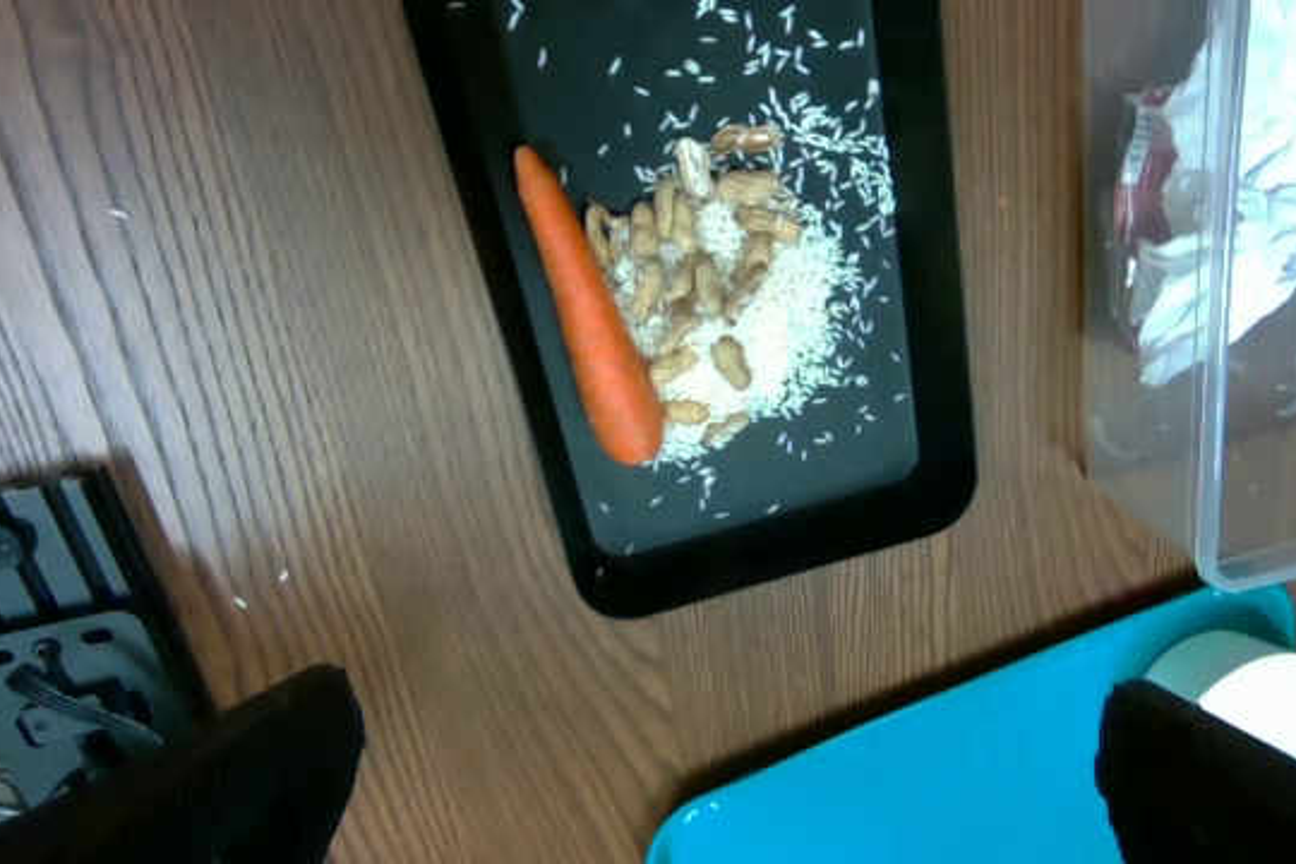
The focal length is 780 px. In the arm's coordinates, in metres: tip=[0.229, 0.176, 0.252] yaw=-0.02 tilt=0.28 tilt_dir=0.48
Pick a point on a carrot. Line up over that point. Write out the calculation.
Carrot: at (620, 399)
Where the gripper would land: (589, 334)
Error right in the image ≈ 0.012 m
Error up in the image ≈ -0.027 m
Image right, in the arm's axes = (cos(yaw), sin(yaw)) = (cos(-0.02), sin(-0.02)) = (1.000, -0.020)
Image up, in the arm's axes = (-sin(yaw), cos(yaw)) = (0.020, 1.000)
Move = error right * image right + error up * image up = 0.012 * (1.000, -0.020) + (-0.027) * (0.020, 1.000) = (0.011, -0.027) m
Goal = tip + move = (0.229, 0.176) + (0.011, -0.027) = (0.240, 0.149) m
Length of the move = sqrt(0.011^2 + (-0.027)^2) = 0.029 m
Already lined up (within 0.02 m)? 0.029 >= 0.02, so no
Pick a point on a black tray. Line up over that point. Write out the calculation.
Black tray: at (860, 495)
Where the gripper would land: (589, 334)
Error right in the image ≈ 0.132 m
Error up in the image ≈ -0.090 m
Image right, in the arm's axes = (cos(yaw), sin(yaw)) = (cos(-0.02), sin(-0.02)) = (1.000, -0.020)
Image up, in the arm's axes = (-sin(yaw), cos(yaw)) = (0.020, 1.000)
Move = error right * image right + error up * image up = 0.132 * (1.000, -0.020) + (-0.090) * (0.020, 1.000) = (0.130, -0.093) m
Goal = tip + move = (0.229, 0.176) + (0.130, -0.093) = (0.359, 0.083) m
Length of the move = sqrt(0.130^2 + (-0.093)^2) = 0.160 m
Already lined up (within 0.02 m)? 0.160 >= 0.02, so no
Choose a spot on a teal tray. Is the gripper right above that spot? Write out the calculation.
Teal tray: at (956, 781)
Where the gripper would land: (589, 334)
Error right in the image ≈ 0.208 m
Error up in the image ≈ -0.284 m
Image right, in the arm's axes = (cos(yaw), sin(yaw)) = (cos(-0.02), sin(-0.02)) = (1.000, -0.020)
Image up, in the arm's axes = (-sin(yaw), cos(yaw)) = (0.020, 1.000)
Move = error right * image right + error up * image up = 0.208 * (1.000, -0.020) + (-0.284) * (0.020, 1.000) = (0.202, -0.288) m
Goal = tip + move = (0.229, 0.176) + (0.202, -0.288) = (0.431, -0.112) m
Length of the move = sqrt(0.202^2 + (-0.288)^2) = 0.352 m
Lined up (within 0.02 m)? 0.352 >= 0.02, so no
